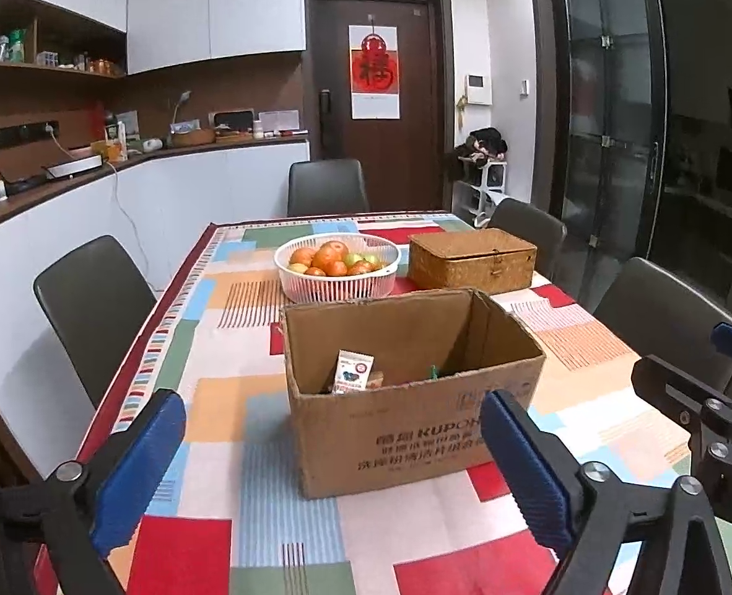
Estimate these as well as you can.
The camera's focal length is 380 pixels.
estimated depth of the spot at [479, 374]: 0.307 meters
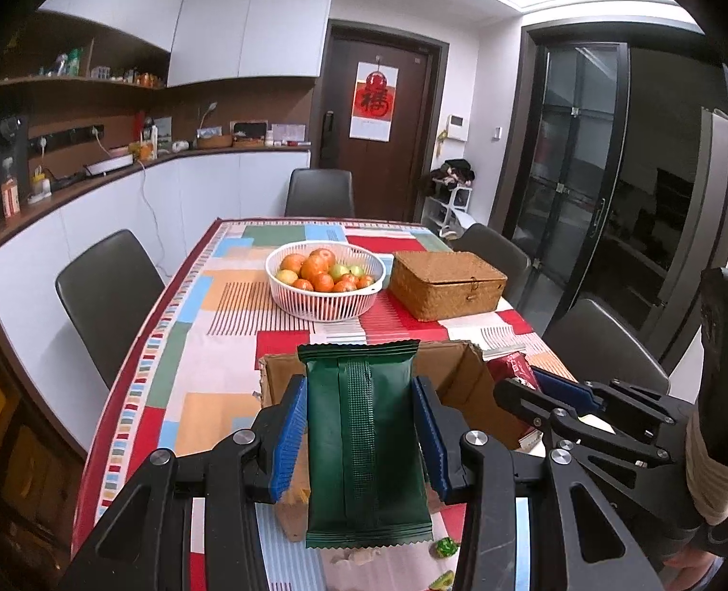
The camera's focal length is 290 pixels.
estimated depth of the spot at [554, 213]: 1.456 meters
